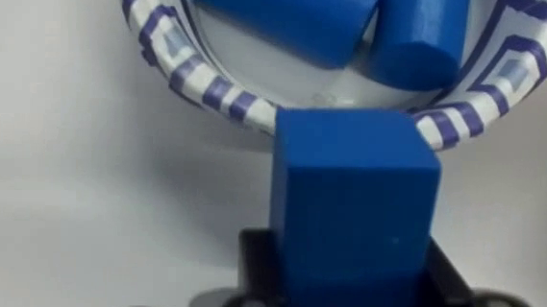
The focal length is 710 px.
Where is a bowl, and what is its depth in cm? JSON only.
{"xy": [261, 74], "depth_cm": 25.4}
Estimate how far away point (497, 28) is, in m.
0.245
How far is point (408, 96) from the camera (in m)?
0.249
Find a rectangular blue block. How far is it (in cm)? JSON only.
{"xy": [355, 160], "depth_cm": 14.1}
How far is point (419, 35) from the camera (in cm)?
22.7
